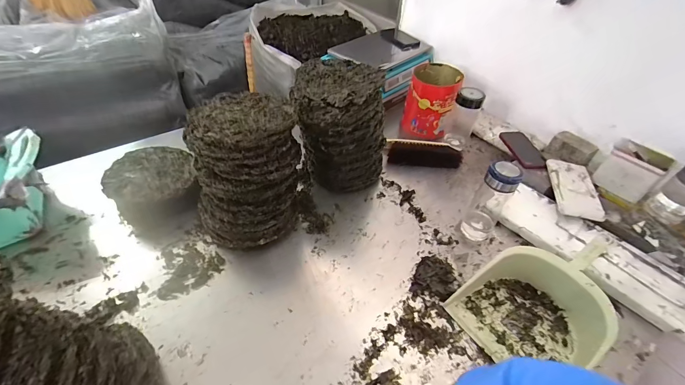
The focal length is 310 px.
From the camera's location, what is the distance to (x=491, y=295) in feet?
2.142

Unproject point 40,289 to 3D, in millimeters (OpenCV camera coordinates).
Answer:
(-581, 187, 597)

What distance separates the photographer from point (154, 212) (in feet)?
2.227

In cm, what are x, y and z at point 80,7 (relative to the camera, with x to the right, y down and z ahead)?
(-131.2, -92.5, 155.3)

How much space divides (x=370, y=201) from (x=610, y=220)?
0.614 m

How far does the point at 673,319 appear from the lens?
0.629 metres

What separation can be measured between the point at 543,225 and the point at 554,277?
0.671 ft

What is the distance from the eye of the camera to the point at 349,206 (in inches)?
31.80

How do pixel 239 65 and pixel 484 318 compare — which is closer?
pixel 484 318

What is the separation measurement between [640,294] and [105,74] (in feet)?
6.111

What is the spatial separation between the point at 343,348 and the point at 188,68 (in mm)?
1461

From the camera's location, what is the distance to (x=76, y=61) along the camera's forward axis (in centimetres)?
120.7

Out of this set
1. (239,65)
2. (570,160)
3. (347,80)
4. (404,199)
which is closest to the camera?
(347,80)

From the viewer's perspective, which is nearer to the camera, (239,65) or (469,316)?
(469,316)

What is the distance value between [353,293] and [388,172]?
427 millimetres

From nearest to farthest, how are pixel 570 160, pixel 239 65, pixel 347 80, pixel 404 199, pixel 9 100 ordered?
pixel 347 80, pixel 404 199, pixel 570 160, pixel 9 100, pixel 239 65

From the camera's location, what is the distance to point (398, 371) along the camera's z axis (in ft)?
1.751

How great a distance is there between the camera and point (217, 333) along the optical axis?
0.565 metres

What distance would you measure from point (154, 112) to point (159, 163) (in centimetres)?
86.4

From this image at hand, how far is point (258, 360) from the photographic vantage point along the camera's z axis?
21.13 inches

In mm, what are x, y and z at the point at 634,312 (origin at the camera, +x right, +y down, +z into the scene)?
(619, 254, 658)

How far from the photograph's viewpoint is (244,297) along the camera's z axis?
624 millimetres

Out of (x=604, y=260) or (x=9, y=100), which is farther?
(x=9, y=100)
